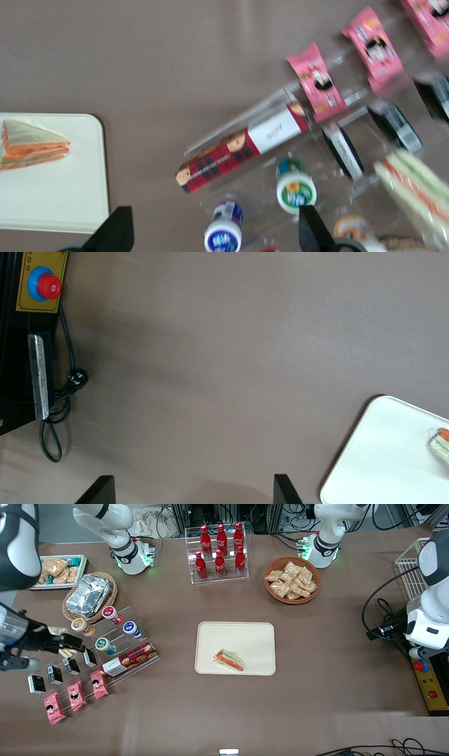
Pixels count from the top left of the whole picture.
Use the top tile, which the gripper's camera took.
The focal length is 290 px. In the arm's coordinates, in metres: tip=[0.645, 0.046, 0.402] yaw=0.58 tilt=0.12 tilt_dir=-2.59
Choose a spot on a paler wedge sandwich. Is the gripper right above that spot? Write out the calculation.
Paler wedge sandwich: pixel (428, 192)
Going straight down, the gripper lands at: (258, 110)
Gap right in the image ≈ 0.220 m
Gap up in the image ≈ -0.077 m
Image right, in the arm's axes = (cos(yaw), sin(yaw)) = (cos(0.58), sin(0.58)) = (0.836, 0.548)
Image up, in the arm's axes = (-sin(yaw), cos(yaw)) = (-0.548, 0.836)
Move = gap right × image right + gap up × image up = 0.220 × (0.836, 0.548) + (-0.077) × (-0.548, 0.836) = (0.226, 0.056) m
Goal = tip + move = (0.645, 0.046) + (0.226, 0.056) = (0.871, 0.102) m
Length of the move = √(0.226² + 0.056²) = 0.233 m
Lined up (within 0.02 m)? 0.233 ≥ 0.02, so no
